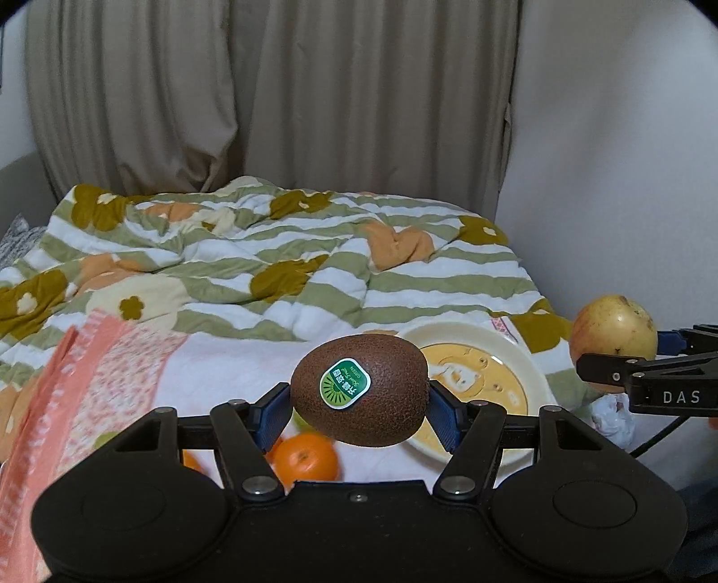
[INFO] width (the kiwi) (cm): 5.8
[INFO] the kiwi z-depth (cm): 12.7
